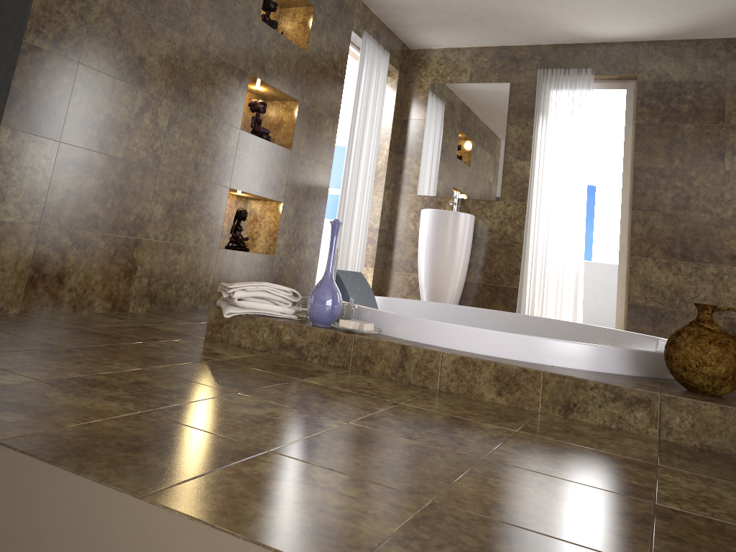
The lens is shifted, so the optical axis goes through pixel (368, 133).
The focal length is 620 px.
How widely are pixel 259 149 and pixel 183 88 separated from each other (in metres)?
0.77

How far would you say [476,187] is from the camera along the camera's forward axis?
5491 millimetres

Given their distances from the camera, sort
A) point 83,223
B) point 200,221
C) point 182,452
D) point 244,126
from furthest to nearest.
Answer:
1. point 244,126
2. point 200,221
3. point 83,223
4. point 182,452

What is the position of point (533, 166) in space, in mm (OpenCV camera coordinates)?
(1410, 283, 5288)

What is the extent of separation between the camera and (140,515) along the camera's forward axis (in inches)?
33.4

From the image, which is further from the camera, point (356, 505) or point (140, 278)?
point (140, 278)

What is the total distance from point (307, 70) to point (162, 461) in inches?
138

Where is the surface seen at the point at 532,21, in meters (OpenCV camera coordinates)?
(1.35, -0.92, 5.10)

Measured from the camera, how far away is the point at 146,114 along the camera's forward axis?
10.1ft

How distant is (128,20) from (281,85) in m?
1.32

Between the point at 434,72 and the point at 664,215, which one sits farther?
the point at 434,72

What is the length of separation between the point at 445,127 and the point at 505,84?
67cm

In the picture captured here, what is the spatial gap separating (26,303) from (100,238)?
418 millimetres

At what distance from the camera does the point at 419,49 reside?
6.08 metres

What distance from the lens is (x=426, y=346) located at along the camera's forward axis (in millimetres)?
2193

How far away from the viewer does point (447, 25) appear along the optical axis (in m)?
5.43

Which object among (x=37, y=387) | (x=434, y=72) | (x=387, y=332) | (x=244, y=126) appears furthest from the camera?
(x=434, y=72)

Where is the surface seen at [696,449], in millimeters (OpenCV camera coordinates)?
(901, 867, 1703)

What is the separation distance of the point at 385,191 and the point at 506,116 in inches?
50.4

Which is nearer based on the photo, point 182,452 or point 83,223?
point 182,452

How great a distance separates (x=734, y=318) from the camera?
445cm

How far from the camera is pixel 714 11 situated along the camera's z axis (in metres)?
4.53

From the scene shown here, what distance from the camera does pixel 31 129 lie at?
99.9 inches
